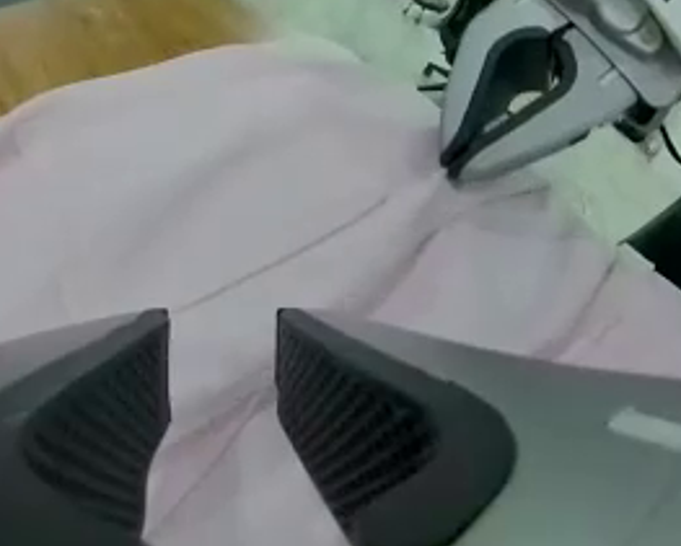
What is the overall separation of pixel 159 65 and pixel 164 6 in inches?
5.40

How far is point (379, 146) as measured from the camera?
0.821 ft

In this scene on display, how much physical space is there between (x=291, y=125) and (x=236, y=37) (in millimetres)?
141

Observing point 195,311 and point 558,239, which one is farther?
point 558,239

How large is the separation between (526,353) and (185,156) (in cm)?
20.3

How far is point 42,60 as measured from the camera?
0.694 ft

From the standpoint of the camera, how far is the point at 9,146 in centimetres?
15.5

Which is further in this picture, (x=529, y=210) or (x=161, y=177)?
(x=529, y=210)

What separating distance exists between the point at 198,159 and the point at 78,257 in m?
0.09

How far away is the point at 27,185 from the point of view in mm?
156

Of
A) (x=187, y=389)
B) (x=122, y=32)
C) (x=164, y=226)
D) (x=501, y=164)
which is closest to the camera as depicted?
(x=187, y=389)

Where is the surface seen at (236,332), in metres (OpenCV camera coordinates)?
(-0.041, 0.026, 0.164)

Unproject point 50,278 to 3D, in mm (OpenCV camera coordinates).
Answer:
(-121, 11, 143)

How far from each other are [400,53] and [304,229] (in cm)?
262.8

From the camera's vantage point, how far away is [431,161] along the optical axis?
0.845 ft

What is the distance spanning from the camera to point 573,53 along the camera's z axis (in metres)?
0.18

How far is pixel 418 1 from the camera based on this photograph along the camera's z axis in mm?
2860

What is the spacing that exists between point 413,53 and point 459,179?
2641mm

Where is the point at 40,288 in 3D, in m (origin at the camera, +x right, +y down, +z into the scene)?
(-0.123, 0.016, 0.140)

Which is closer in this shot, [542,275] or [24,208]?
[24,208]

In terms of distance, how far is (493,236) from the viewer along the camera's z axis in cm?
24.0

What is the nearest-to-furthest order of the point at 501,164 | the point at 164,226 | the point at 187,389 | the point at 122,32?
1. the point at 187,389
2. the point at 164,226
3. the point at 501,164
4. the point at 122,32

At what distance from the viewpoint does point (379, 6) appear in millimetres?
2745
